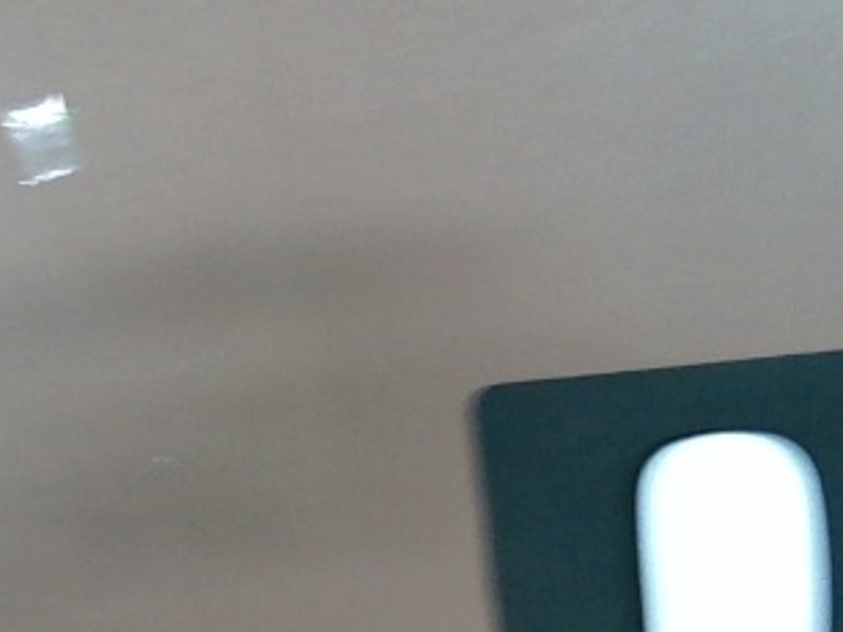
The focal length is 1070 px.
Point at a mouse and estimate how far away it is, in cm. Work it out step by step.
Pixel: (731, 506)
Opposite edges: (641, 577), (828, 566)
Apparent span = sqrt((828 - 641)^2 + (577 - 566)^2) = 187 px
Real span ≈ 6.7 cm
Distance = focal length * real span / apparent span = 1070 * 6.7 / 187 = 38.3 cm
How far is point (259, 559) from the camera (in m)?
0.44
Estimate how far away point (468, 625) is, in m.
0.43
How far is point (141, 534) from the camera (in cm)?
45.2
